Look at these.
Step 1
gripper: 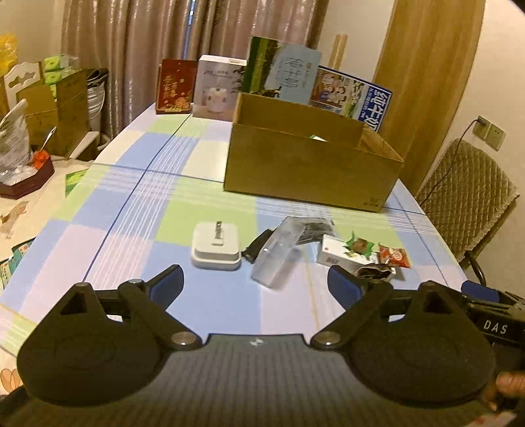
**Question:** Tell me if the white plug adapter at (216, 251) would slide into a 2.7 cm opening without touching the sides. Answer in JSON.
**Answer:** {"estimate": false}

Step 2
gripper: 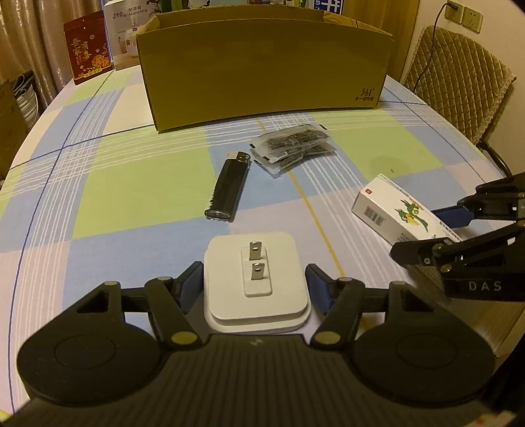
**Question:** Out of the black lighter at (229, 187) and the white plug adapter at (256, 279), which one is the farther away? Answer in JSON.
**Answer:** {"estimate": "black lighter"}

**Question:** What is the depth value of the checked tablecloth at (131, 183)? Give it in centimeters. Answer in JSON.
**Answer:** {"estimate_cm": 22.6}

